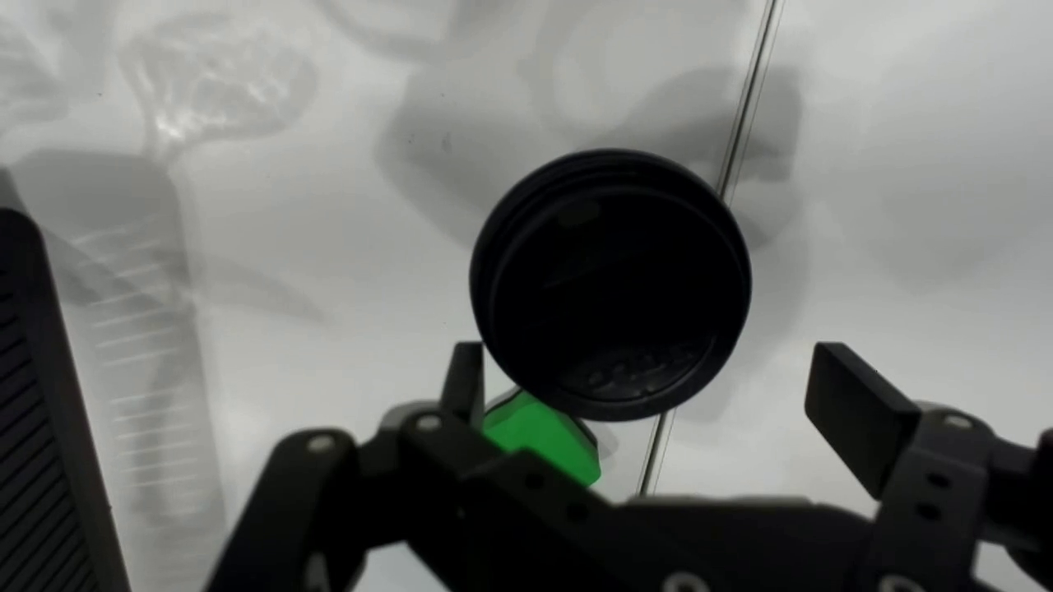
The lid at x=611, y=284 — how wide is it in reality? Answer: 0.076 metres
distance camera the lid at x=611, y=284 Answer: Its depth is about 0.160 metres.
